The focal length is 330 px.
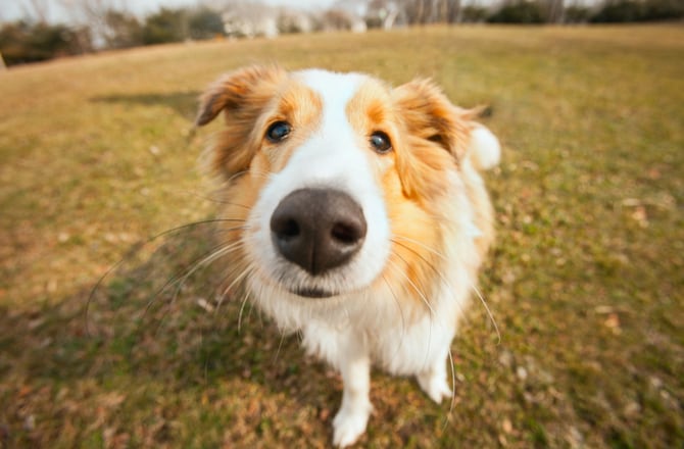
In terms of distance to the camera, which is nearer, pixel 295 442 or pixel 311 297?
pixel 311 297

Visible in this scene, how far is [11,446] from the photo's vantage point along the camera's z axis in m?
2.72

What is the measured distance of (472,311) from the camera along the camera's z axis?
3393 millimetres

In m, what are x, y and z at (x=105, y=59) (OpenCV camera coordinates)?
(-18.54, -12.94, 26.08)

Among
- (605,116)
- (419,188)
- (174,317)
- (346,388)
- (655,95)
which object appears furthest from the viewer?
(655,95)

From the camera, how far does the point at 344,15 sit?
32312mm

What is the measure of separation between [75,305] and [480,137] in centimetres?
502

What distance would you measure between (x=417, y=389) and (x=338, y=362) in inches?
34.1

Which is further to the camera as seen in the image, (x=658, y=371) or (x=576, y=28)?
(x=576, y=28)

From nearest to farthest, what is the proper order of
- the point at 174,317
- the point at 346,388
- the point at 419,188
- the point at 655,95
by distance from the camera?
the point at 419,188, the point at 346,388, the point at 174,317, the point at 655,95

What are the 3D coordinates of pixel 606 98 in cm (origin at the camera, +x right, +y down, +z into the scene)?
(790, -376, 991)

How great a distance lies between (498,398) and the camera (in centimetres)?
278

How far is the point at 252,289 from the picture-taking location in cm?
228

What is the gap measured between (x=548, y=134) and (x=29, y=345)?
30.4ft

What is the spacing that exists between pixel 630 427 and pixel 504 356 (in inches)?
37.1

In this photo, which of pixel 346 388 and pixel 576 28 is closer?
pixel 346 388

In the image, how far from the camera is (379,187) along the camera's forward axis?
172 centimetres

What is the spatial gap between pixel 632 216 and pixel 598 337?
8.03ft

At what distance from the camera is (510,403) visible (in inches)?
108

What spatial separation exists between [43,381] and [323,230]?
3.61m

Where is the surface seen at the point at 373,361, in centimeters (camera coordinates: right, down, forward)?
(25, 110, 267)

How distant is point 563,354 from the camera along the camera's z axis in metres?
3.06

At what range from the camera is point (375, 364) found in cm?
290
